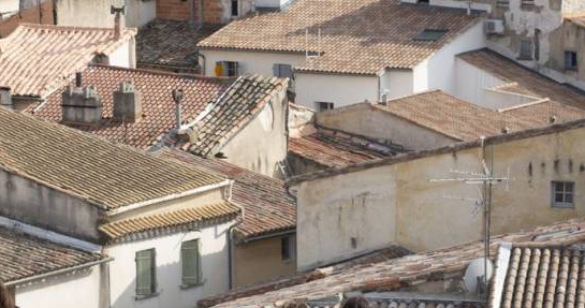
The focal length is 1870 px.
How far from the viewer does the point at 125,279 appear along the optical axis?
22863 millimetres

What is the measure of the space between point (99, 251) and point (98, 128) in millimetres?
7942

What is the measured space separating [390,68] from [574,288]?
2138 cm

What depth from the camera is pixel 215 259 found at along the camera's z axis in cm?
2429

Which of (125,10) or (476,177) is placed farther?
(125,10)

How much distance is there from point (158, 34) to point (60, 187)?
2386 cm

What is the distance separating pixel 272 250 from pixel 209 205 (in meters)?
1.33

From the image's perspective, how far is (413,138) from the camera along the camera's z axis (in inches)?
1222

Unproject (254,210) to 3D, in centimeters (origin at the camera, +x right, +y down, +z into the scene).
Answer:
(-52, 78, 2567)

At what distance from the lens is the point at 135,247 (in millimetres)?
22844

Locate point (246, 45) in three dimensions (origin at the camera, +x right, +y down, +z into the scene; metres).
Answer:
(-1.03, -2.43, 41.73)

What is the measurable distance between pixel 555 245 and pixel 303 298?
249cm

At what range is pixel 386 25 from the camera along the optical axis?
135 ft

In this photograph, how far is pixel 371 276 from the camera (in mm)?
19392

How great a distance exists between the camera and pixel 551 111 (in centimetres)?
3420

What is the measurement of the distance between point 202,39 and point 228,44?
2836mm

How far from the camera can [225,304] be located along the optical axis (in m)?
20.4

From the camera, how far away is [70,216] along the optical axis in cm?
2262

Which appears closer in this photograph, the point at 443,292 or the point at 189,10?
the point at 443,292

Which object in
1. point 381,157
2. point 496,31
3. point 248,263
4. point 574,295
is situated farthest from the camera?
point 496,31

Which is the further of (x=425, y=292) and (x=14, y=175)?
(x=14, y=175)

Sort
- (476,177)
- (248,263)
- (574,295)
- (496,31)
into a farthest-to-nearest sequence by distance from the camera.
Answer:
(496,31)
(248,263)
(476,177)
(574,295)

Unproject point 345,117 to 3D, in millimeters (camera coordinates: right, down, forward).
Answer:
(905, -628, 32149)
